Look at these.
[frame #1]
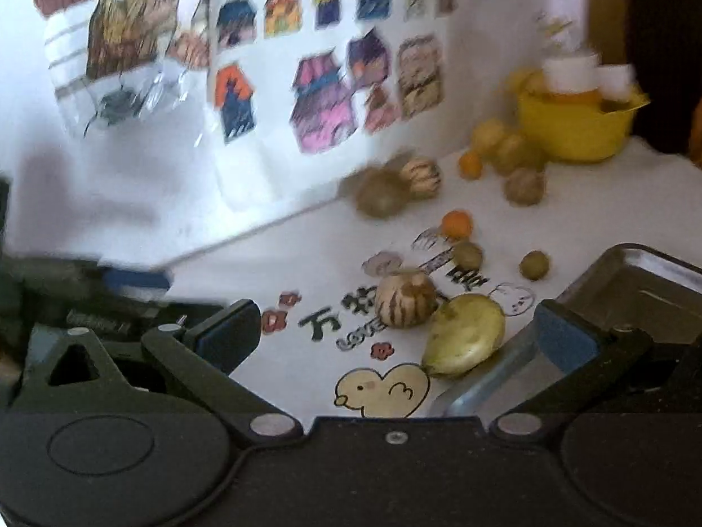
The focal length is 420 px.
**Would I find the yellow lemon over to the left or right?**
Right

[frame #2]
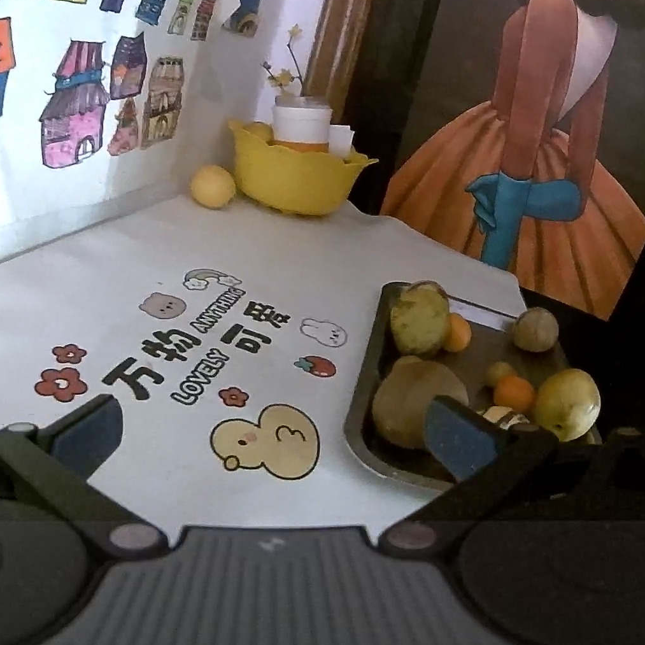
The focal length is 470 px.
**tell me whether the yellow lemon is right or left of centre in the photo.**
Left

